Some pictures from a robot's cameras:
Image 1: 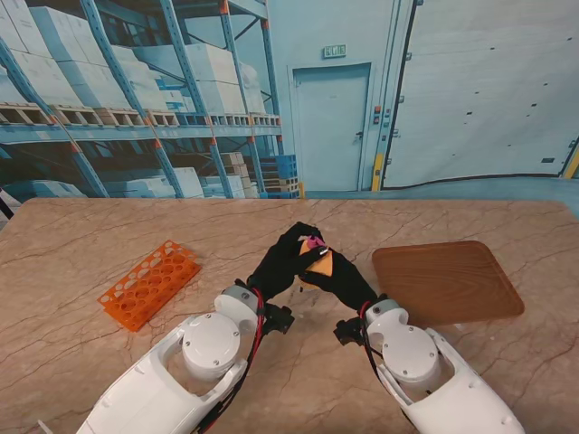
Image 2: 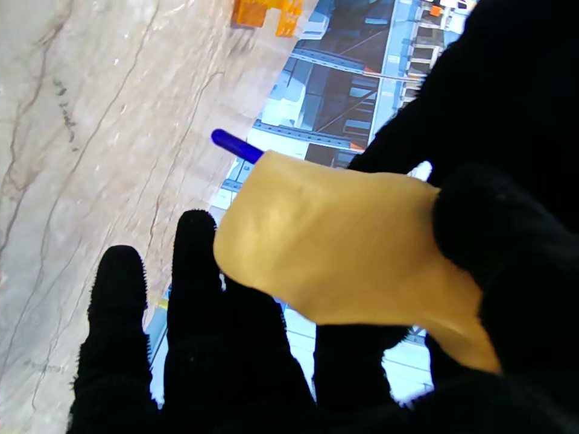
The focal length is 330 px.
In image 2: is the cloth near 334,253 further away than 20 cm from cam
No.
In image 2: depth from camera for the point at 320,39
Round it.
78 cm.
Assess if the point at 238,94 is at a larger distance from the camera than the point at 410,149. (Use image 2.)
Yes.
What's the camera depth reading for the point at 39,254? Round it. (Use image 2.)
18 cm.
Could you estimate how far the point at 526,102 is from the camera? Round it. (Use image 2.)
11 cm.
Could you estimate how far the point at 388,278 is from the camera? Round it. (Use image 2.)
8 cm.
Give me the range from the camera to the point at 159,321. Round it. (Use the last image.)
44 cm.
